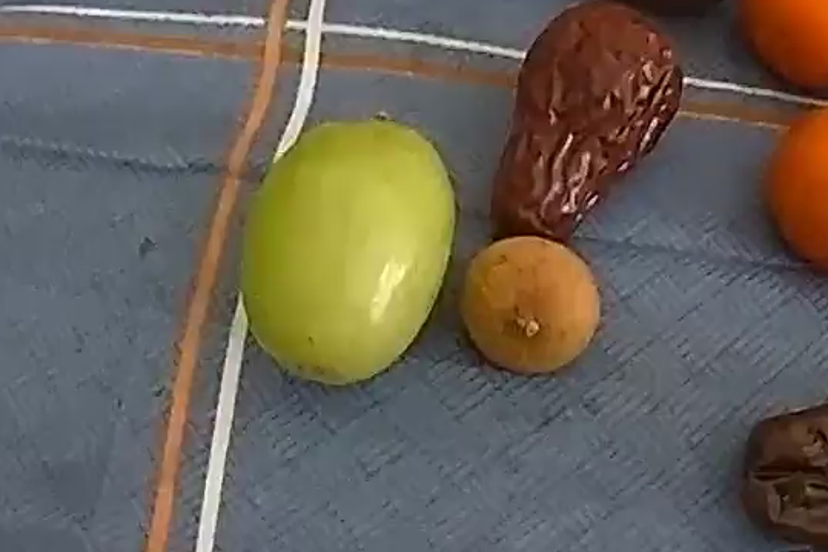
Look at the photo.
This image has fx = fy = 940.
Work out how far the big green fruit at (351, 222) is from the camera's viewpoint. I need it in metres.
0.161 metres
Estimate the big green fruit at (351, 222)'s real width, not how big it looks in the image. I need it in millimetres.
36 millimetres
